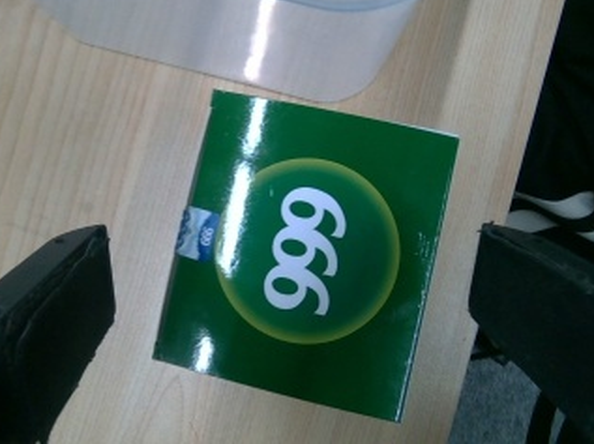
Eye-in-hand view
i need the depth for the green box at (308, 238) around 11.9 cm
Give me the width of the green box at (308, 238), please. around 7.3 cm
